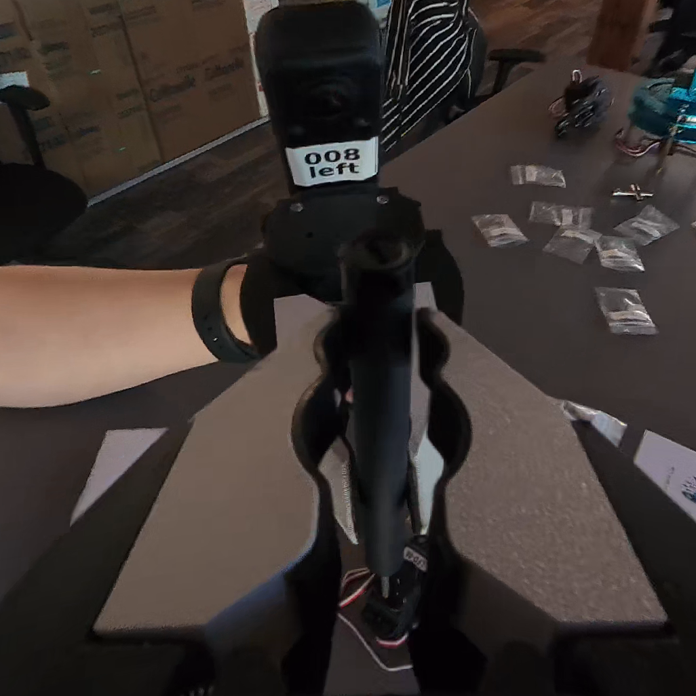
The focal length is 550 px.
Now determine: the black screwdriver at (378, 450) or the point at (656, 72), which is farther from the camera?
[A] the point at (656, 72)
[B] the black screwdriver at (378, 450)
[A] the point at (656, 72)
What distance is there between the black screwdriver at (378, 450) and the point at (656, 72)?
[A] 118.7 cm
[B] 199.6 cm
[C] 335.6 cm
[C] 335.6 cm
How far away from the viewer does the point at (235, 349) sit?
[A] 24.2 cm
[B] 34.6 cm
[B] 34.6 cm
